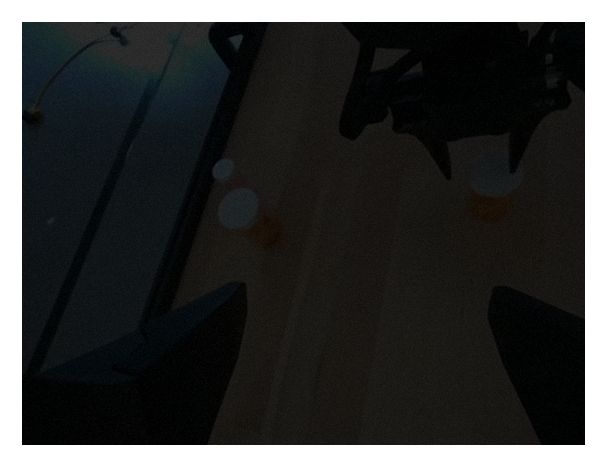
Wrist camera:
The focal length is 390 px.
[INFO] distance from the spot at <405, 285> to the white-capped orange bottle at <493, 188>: 12.2 cm
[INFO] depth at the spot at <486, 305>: 34.0 cm
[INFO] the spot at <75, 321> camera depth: 163.9 cm
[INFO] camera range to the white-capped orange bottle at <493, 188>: 31.2 cm
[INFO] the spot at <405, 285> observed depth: 37.3 cm
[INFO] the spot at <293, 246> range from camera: 43.4 cm
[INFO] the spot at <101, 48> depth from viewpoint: 235.2 cm
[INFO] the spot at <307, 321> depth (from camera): 39.6 cm
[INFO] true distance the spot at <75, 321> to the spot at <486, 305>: 171.9 cm
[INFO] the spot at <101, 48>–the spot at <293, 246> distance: 249.2 cm
